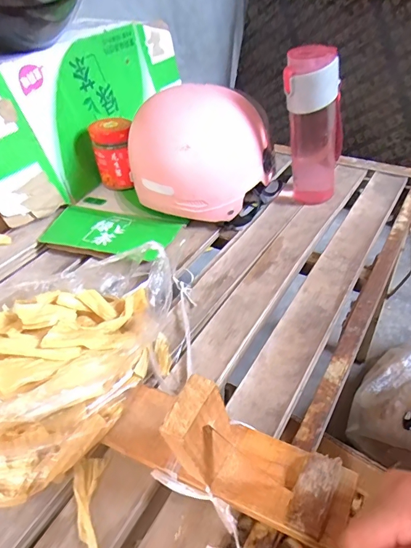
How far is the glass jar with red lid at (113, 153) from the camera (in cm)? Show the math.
Opposite edges: (108, 118), (111, 189)
Real size ≈ 12.2 cm
Size in the image = √((111 - 108)² + (189 - 118)²) = 71 px
Focal length ≈ 390 px
Distance = focal length × real size / size in the image = 390 × 12.2 / 71 = 67.0 cm
